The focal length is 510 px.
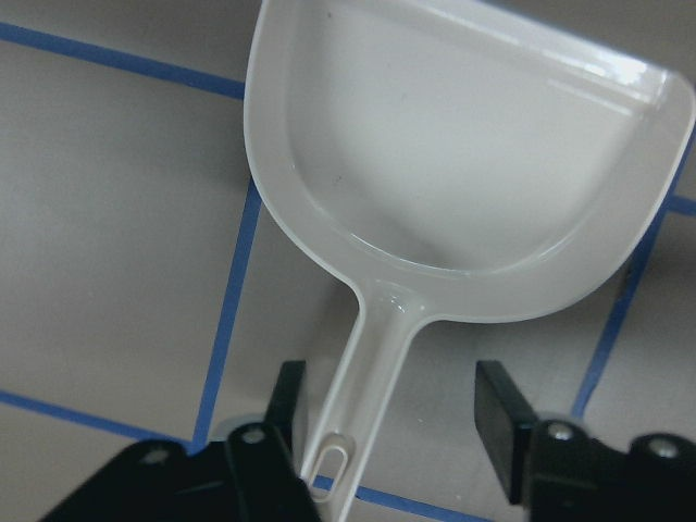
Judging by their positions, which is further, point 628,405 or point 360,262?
point 628,405

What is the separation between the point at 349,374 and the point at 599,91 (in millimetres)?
212

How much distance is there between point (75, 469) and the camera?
0.35 meters

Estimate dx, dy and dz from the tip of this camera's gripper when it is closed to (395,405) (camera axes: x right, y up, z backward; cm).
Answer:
(1.4, -5.7, -17.7)

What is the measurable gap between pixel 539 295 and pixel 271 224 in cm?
16.9

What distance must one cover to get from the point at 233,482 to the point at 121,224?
27.3 cm

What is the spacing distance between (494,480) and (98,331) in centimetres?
28.2

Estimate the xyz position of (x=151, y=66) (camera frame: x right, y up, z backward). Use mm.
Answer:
(-122, 115, -301)

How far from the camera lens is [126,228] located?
1.051 ft

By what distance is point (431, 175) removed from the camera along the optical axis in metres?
0.30

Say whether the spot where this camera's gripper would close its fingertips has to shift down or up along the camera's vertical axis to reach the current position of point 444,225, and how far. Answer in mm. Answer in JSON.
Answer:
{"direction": "up", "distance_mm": 59}

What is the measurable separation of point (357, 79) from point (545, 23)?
11.2 cm

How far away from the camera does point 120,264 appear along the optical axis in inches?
12.79

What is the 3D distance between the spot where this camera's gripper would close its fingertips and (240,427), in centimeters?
6.2

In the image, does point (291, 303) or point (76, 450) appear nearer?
point (291, 303)

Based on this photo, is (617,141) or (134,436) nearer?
(617,141)

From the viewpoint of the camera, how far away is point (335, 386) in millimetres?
270

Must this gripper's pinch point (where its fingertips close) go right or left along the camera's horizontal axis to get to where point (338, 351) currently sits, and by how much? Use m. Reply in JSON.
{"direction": "left", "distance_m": 0.023}

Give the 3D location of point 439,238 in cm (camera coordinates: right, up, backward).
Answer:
(5.1, 1.3, -31.1)

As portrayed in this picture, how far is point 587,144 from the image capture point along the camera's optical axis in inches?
11.60

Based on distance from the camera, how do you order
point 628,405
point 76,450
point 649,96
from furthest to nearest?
point 76,450 > point 628,405 > point 649,96

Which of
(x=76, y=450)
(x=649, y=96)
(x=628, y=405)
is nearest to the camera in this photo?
(x=649, y=96)

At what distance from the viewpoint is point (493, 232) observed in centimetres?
30.8

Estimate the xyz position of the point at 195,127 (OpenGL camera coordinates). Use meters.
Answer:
(-0.098, 0.080, -0.307)

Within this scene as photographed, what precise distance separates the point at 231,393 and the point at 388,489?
4.98 inches

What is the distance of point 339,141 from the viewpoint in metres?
0.30

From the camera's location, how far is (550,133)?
0.29 metres
